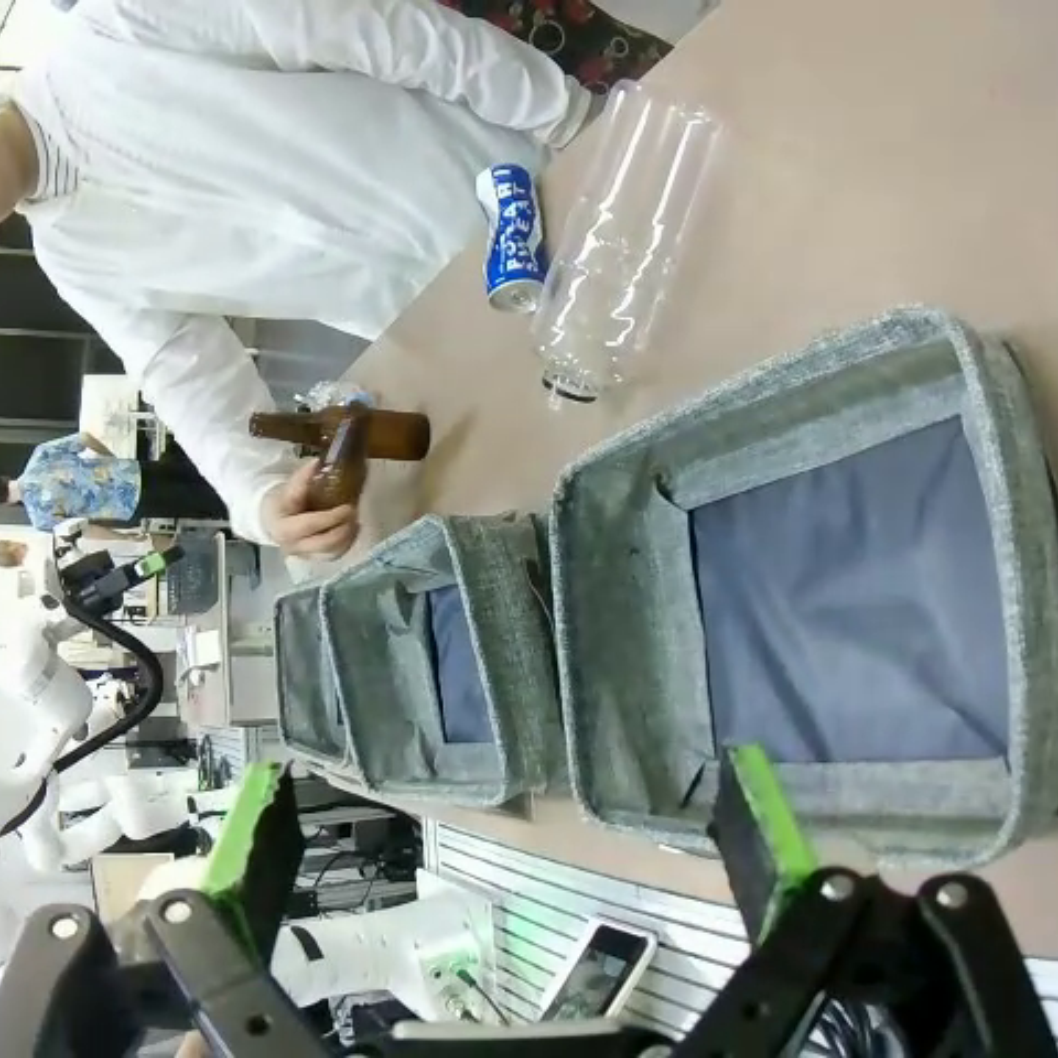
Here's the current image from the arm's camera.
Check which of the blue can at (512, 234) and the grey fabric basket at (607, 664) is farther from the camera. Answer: The blue can is deeper.
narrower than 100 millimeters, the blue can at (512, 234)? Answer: Yes.
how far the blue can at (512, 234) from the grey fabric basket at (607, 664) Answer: ~37.2 centimeters
